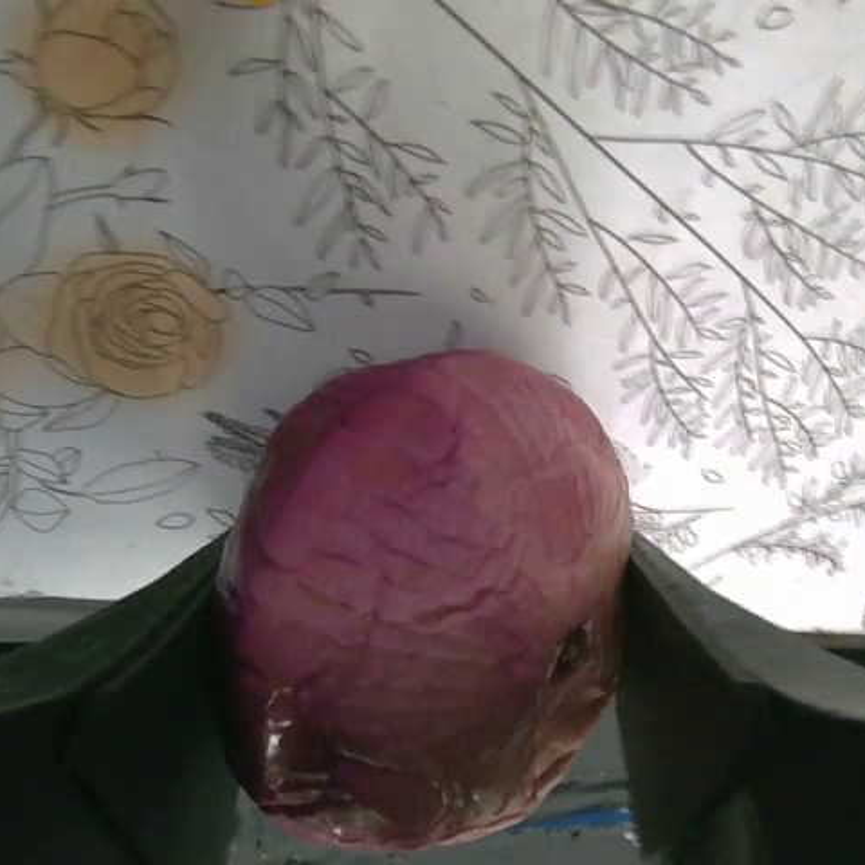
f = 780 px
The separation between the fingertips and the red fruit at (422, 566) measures 2 inches.
